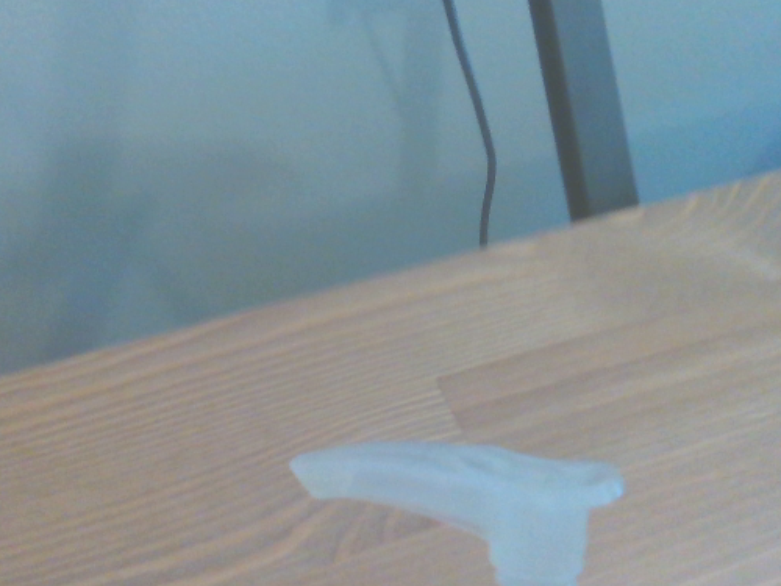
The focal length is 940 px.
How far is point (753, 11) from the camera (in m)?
0.763
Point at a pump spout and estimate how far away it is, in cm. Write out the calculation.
Pixel: (455, 480)
Endpoints: (304, 488), (586, 530)
Apparent size = sqrt((586 - 304)**2 + (530 - 488)**2) = 285 px
Physical size ~ 8.2 cm
Distance = focal length * physical size / apparent size = 940 * 8.2 / 285 = 27.0 cm
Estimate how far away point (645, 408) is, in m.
0.302
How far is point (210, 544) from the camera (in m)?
0.263
